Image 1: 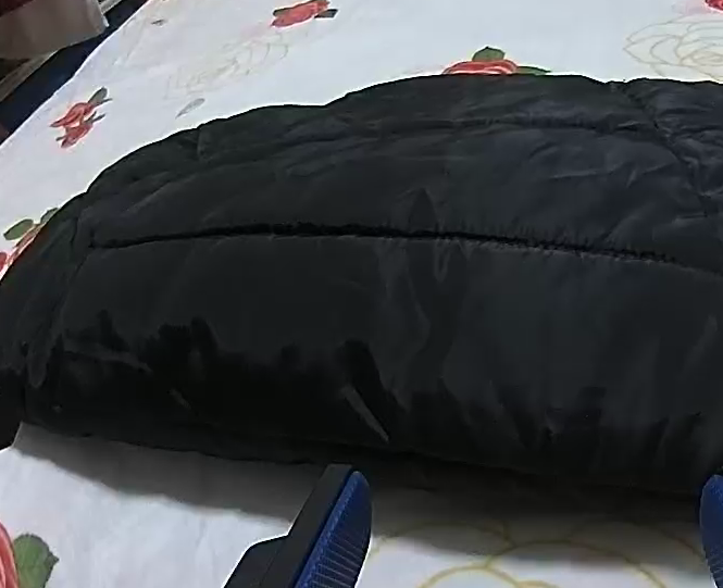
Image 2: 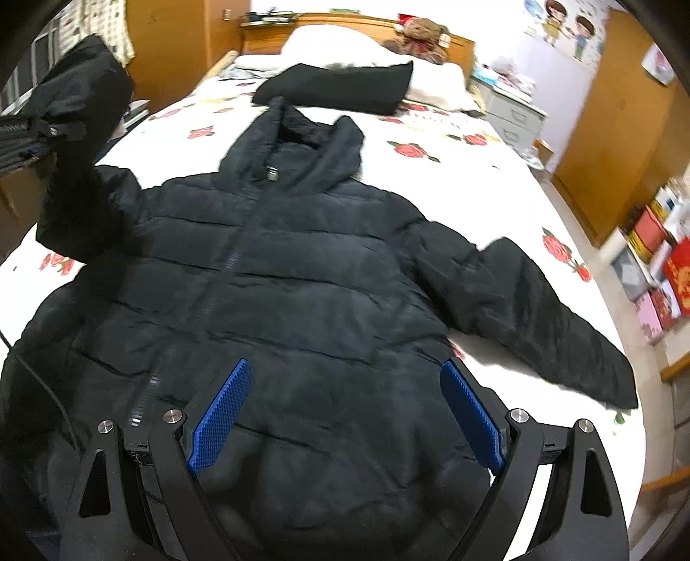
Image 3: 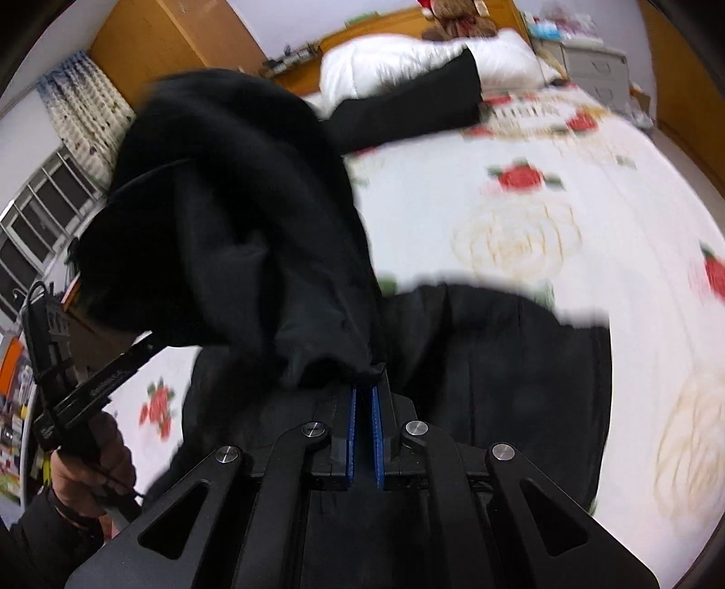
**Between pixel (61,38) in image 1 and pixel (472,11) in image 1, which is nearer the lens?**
Pixel (472,11) in image 1

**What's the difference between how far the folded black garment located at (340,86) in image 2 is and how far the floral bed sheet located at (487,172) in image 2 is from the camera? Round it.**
0.11 m

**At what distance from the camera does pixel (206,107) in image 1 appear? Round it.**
0.73 m

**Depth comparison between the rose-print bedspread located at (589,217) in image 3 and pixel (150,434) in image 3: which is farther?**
Pixel (150,434) in image 3

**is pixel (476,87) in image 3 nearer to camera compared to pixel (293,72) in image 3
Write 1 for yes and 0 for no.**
1

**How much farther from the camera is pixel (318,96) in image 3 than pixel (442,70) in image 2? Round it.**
0.25 m

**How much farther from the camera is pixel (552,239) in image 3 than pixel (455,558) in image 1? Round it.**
0.07 m

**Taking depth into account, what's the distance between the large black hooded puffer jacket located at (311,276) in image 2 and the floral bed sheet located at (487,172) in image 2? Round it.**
0.59 m

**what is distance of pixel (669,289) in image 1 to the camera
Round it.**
0.20 m

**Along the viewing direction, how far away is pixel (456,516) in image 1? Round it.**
0.24 m

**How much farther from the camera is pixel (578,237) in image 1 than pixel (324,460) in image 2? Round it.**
0.08 m

